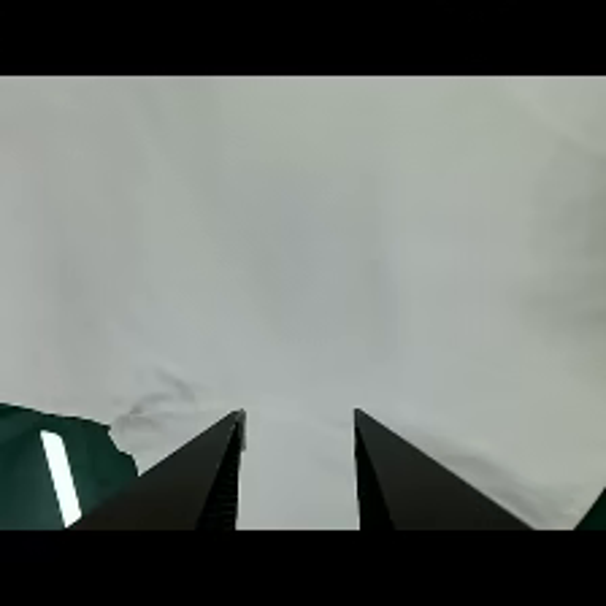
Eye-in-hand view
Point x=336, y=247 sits 283 mm from the camera.
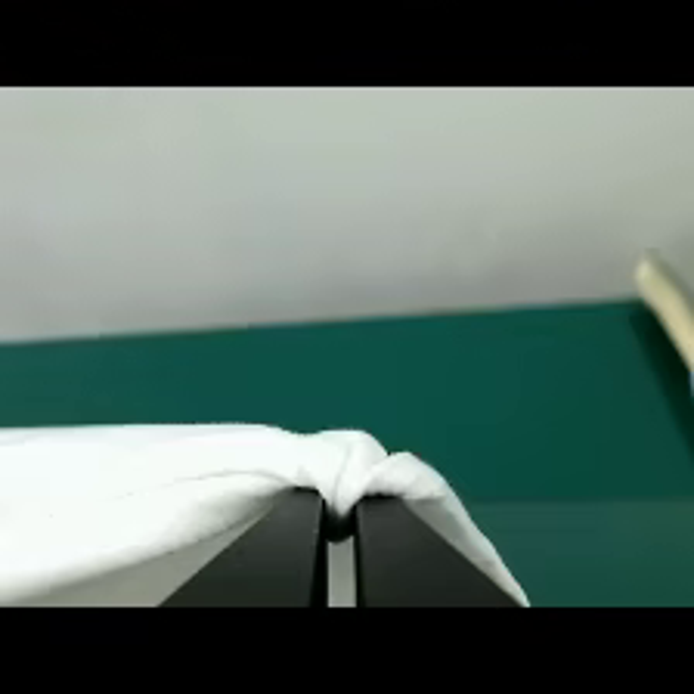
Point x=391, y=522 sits 138 mm from the camera.
